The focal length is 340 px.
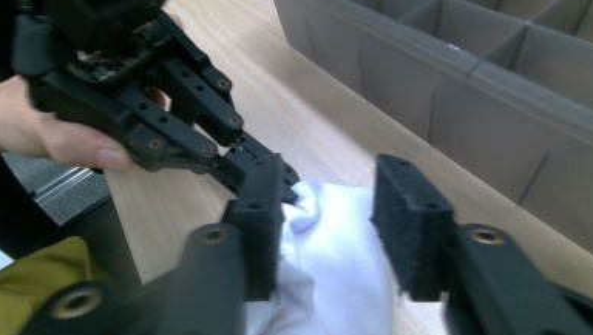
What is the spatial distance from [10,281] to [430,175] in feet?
1.168

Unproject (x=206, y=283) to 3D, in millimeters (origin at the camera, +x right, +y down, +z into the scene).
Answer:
(-15, 19, 57)

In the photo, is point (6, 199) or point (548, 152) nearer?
point (548, 152)

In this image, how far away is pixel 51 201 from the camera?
1.178 m

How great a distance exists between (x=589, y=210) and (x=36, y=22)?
24.1cm

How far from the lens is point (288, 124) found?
0.247 m

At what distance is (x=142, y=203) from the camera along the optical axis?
23.3cm

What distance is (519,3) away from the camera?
0.249m

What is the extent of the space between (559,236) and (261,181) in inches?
6.21

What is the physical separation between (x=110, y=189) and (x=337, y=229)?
0.599 ft

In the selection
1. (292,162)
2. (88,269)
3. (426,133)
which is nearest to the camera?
(426,133)

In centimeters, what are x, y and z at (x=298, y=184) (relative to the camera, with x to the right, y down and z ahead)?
(0.1, 0.8, 16.3)

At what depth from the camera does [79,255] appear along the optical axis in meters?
0.301

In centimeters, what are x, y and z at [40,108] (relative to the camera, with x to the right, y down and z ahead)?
(-11.0, -2.5, 14.3)

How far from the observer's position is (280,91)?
270 millimetres

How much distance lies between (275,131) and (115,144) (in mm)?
118

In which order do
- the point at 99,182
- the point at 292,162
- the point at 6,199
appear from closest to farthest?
the point at 292,162
the point at 6,199
the point at 99,182

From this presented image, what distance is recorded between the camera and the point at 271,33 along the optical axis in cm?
32.4

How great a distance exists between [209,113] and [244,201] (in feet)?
0.346

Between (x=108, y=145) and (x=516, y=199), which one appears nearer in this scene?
(x=108, y=145)

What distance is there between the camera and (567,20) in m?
0.214

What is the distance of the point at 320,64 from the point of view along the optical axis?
0.877 ft

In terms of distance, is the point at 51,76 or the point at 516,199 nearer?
the point at 51,76
